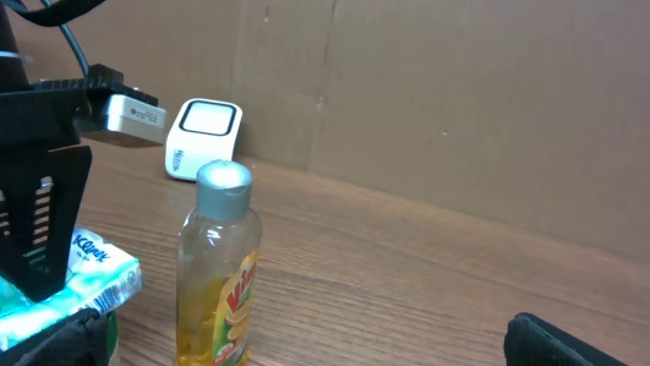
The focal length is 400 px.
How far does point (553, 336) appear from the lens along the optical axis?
0.079 m

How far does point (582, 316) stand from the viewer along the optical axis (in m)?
0.433

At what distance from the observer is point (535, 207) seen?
594 mm

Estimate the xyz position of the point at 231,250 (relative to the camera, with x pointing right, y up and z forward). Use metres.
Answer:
(-0.053, -0.038, 0.223)

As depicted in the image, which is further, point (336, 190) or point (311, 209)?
point (336, 190)

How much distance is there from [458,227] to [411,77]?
224 mm

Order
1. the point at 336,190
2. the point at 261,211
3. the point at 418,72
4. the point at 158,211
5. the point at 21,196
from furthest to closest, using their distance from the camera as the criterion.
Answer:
1. the point at 336,190
2. the point at 418,72
3. the point at 261,211
4. the point at 158,211
5. the point at 21,196

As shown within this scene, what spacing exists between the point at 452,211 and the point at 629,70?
28.7 centimetres

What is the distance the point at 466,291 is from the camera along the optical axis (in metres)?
0.436

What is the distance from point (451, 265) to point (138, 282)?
36.3cm

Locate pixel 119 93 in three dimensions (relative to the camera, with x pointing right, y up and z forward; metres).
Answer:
(-0.119, 0.052, 0.226)

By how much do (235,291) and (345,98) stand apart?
0.426 metres

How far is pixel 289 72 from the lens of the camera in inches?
24.03

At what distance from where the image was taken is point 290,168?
0.664 m

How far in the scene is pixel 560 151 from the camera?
55.7 cm

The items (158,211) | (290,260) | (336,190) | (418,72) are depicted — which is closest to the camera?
(290,260)

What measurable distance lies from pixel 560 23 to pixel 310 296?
1.492 ft

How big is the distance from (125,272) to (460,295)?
340mm

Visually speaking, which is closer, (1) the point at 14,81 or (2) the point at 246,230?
(1) the point at 14,81

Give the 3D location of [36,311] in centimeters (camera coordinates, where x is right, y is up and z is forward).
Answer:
(-14.2, -6.3, 19.0)

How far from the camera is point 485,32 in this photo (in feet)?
1.726

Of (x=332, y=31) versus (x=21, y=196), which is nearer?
(x=21, y=196)

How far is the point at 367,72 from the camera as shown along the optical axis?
582 millimetres
